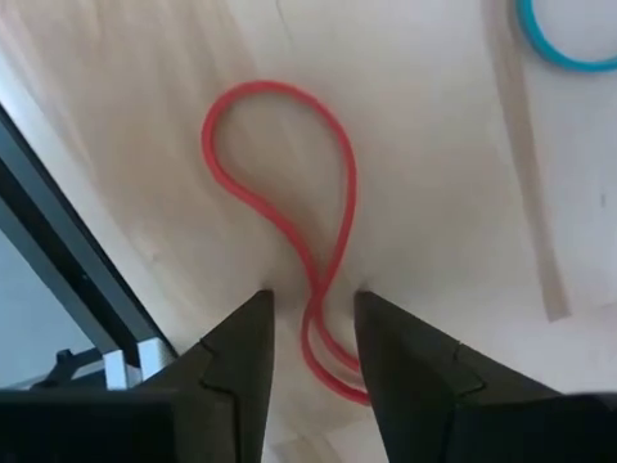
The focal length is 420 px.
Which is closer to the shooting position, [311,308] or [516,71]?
[516,71]

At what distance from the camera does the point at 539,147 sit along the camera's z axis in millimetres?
98

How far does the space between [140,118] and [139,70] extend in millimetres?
10

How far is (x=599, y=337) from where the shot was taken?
0.409 feet

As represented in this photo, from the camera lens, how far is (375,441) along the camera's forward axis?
0.467 feet

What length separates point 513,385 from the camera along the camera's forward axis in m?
0.063

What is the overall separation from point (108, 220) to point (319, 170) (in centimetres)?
5.4

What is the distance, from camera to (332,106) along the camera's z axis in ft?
0.302

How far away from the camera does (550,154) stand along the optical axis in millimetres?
99

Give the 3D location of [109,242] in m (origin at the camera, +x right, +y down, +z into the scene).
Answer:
(-0.052, 0.003, 0.105)

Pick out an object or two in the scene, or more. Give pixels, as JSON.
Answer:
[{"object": "red band", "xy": [302, 193]}]

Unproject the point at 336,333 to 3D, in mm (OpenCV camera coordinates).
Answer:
(8, 29, 121)

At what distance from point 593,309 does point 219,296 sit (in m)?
0.103

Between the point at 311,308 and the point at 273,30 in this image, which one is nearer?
the point at 273,30

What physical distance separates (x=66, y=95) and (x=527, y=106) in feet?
0.331

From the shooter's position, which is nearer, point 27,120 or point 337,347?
point 27,120

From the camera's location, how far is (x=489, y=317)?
0.120 metres

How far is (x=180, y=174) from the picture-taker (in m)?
0.097
